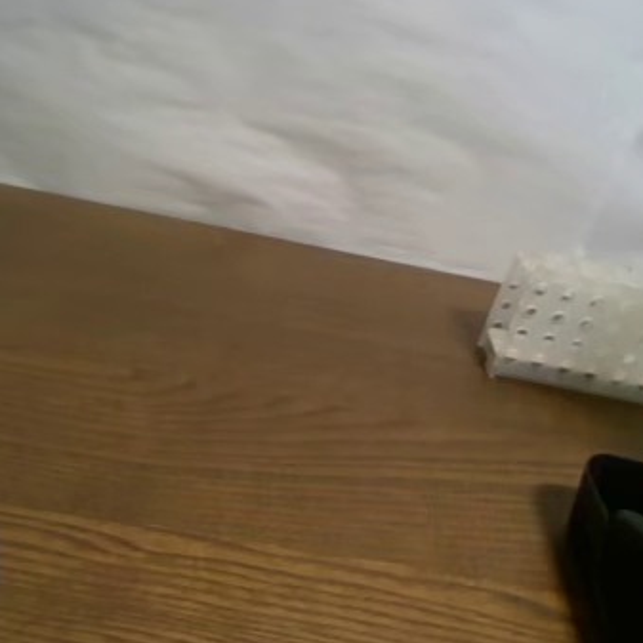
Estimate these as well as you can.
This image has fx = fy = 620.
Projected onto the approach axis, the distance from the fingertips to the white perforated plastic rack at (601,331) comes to 14 inches.
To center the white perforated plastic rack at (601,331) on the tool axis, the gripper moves 8 inches right and 6 inches down.
